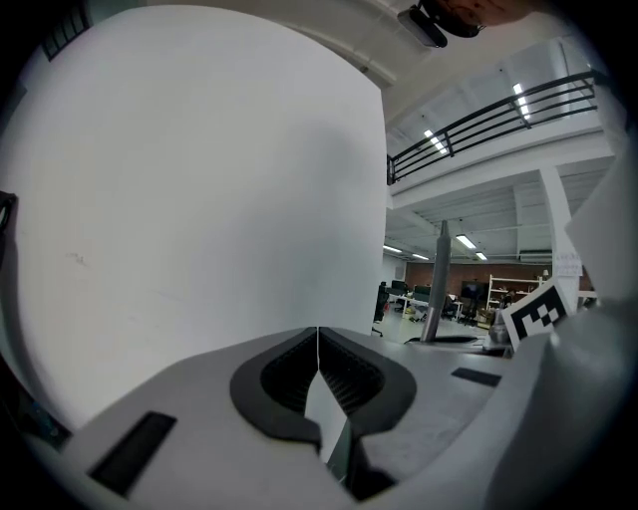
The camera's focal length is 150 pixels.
Question: What's farther from the viewpoint: the wall at pixel (189, 180) or the spot at pixel (389, 229)?
Answer: The spot at pixel (389, 229)

Question: What's farther from the viewpoint: the spot at pixel (239, 130) or the spot at pixel (406, 169)?
Answer: The spot at pixel (406, 169)

Question: What's farther from the viewpoint: the spot at pixel (264, 136) or the spot at pixel (393, 249)?
Answer: The spot at pixel (393, 249)

Question: What's farther from the viewpoint: the spot at pixel (312, 311) or the spot at pixel (389, 211)?
Answer: The spot at pixel (389, 211)

Question: How far do you reckon the spot at pixel (389, 229) is from the spot at pixel (239, 130)?
Answer: 4.69 meters

Question: What's the distance between the spot at pixel (393, 249) and the wall at pixel (189, 180)?
Answer: 5.44 meters

